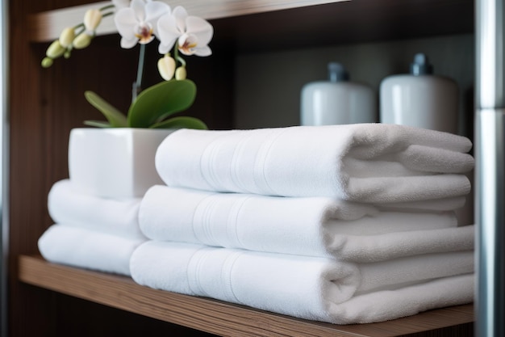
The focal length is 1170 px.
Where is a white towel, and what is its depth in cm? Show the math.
Position in the image: (304, 280)
Edges: (132, 270), (471, 292)
Size in pixels = √((471 - 132)² + (292 - 270)²) = 340 px
Physical size ≈ 41.5 cm
Distance = focal length · physical size / size in pixels = 1170 · 41.5 / 340 = 142.8 cm
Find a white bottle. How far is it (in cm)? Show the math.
Position in the image: (419, 98)
Edges: (380, 88), (457, 108)
Size in pixels = √((457 - 380)² + (108 - 88)²) = 80 px
Physical size ≈ 11.3 cm
Distance = focal length · physical size / size in pixels = 1170 · 11.3 / 80 = 165.3 cm
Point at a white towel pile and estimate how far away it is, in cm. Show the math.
Position in the image: (311, 221)
Edges: (139, 216), (471, 225)
Size in pixels = √((471 - 139)² + (225 - 216)²) = 332 px
Physical size ≈ 40.6 cm
Distance = focal length · physical size / size in pixels = 1170 · 40.6 / 332 = 143.1 cm
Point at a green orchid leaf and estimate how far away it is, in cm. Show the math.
Position in the image: (160, 103)
Edges: (127, 119), (195, 85)
Size in pixels = √((195 - 127)² + (119 - 85)²) = 76 px
Physical size ≈ 11.0 cm
Distance = focal length · physical size / size in pixels = 1170 · 11.0 / 76 = 169.3 cm
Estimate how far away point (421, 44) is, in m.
1.778
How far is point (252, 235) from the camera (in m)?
1.424
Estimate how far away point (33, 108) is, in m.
1.844
